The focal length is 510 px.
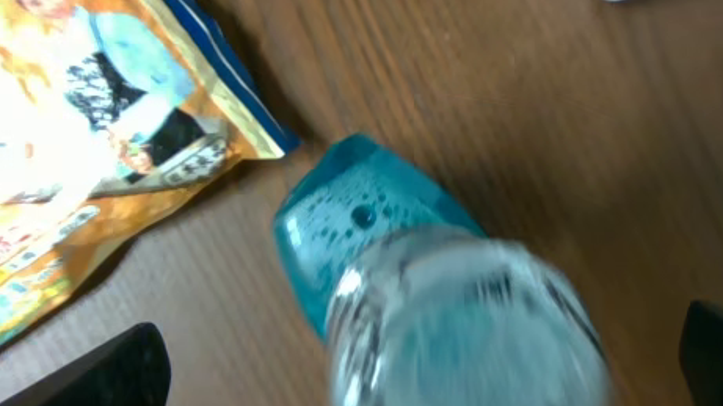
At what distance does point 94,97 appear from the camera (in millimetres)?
183

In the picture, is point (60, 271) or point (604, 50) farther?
point (604, 50)

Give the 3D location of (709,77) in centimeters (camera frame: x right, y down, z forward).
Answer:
(17.2, -6.2, 23.2)

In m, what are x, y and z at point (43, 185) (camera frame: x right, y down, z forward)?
(-0.107, -0.006, 0.181)

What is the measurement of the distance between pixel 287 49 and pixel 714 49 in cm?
20.8

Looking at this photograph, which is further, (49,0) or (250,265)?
(250,265)

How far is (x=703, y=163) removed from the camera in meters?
0.232

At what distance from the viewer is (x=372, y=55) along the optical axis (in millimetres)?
226

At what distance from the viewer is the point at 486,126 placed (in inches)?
8.98

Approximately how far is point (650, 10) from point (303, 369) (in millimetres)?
234

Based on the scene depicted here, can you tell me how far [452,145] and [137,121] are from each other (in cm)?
12.7

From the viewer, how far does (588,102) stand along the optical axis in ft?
0.754

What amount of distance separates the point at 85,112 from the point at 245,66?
67 millimetres

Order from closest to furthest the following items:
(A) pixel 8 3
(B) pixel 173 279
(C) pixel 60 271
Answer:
(A) pixel 8 3 → (C) pixel 60 271 → (B) pixel 173 279

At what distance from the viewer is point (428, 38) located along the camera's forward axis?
22.7cm

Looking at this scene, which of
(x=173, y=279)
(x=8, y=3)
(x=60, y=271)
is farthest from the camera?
(x=173, y=279)

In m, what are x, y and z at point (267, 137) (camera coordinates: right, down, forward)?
(-0.036, -0.026, 0.201)

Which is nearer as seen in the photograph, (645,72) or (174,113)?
(174,113)

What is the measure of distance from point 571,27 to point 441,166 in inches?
3.65

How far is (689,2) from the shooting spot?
0.231m

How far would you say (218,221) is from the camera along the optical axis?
0.224 m

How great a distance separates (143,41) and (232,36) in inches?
1.78

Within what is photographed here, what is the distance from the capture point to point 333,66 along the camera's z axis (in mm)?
226
